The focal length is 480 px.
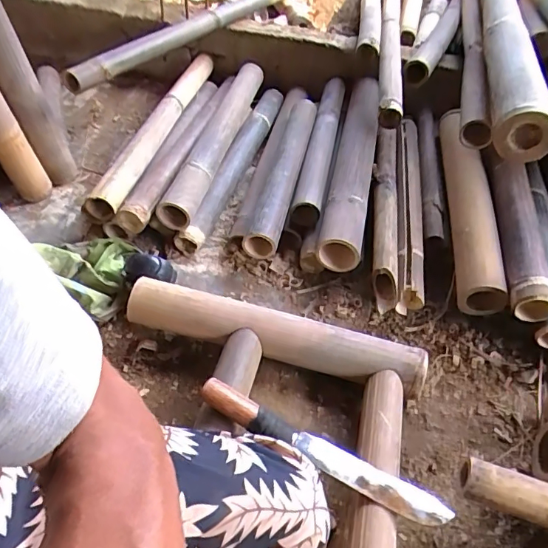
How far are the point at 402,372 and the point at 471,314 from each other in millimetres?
210

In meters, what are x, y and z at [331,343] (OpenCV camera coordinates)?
(0.088, 0.107, 0.731)

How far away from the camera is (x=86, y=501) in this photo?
0.214 m

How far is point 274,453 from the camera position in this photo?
1.702 ft

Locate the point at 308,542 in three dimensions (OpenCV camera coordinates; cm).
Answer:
(3.4, 26.8, 47.4)

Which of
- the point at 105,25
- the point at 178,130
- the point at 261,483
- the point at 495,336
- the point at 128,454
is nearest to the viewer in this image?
the point at 128,454

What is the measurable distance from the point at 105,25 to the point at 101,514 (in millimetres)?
1361

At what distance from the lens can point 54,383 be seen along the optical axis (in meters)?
0.224

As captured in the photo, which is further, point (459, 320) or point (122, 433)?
point (459, 320)

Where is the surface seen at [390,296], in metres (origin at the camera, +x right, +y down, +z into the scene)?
(0.199, 0.039, 0.813)

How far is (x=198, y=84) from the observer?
47.65 inches

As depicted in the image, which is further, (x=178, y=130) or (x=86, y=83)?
(x=178, y=130)

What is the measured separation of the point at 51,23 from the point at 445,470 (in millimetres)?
1516

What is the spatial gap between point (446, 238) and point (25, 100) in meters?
0.859

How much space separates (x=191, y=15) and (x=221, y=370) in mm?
921

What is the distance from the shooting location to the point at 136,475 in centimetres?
22.9

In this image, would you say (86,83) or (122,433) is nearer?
(122,433)

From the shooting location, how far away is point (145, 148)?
98.5cm

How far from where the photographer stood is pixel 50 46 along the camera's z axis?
141.9 centimetres

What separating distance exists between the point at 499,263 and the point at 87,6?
120.1cm

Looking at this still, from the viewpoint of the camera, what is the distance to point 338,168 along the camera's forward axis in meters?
1.032

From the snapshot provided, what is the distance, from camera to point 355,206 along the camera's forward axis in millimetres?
905

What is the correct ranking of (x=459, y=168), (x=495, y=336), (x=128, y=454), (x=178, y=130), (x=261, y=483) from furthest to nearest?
(x=178, y=130) > (x=459, y=168) > (x=495, y=336) > (x=261, y=483) > (x=128, y=454)
